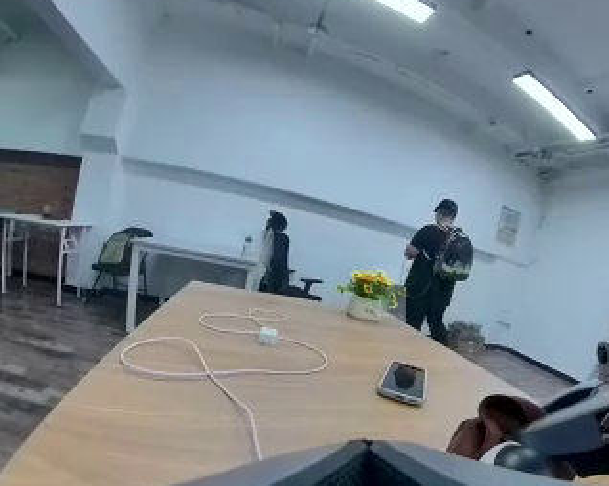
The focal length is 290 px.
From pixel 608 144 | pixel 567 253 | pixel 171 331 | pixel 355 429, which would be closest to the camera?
pixel 355 429

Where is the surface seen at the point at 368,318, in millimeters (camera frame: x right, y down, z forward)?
(217, 259, 951)

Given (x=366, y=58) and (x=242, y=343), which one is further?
(x=366, y=58)

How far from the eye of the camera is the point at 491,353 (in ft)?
11.45

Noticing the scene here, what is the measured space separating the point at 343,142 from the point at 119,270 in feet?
8.65

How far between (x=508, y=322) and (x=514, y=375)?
4.732 feet

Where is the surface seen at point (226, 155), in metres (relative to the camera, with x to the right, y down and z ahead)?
(-0.816, -0.916, 3.088)

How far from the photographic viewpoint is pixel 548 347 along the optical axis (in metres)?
2.92

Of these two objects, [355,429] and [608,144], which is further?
[608,144]

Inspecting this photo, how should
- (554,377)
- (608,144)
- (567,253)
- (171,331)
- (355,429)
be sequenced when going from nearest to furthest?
(355,429), (171,331), (608,144), (554,377), (567,253)

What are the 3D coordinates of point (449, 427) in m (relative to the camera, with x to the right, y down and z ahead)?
(0.204, 0.266, 0.326)

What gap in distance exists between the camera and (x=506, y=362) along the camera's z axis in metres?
3.05

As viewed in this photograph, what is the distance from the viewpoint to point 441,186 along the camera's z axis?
3456mm

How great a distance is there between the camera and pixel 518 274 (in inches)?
147.83

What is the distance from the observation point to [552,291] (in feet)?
10.30

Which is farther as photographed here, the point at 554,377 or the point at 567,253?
the point at 567,253

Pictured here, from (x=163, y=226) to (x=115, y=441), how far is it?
10.562 ft

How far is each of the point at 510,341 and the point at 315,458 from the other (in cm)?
496.7

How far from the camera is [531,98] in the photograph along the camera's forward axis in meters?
2.68

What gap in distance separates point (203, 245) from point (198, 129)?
1218 mm

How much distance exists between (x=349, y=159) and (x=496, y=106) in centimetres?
204.7

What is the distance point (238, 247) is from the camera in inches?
128.07

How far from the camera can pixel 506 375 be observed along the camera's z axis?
2533mm
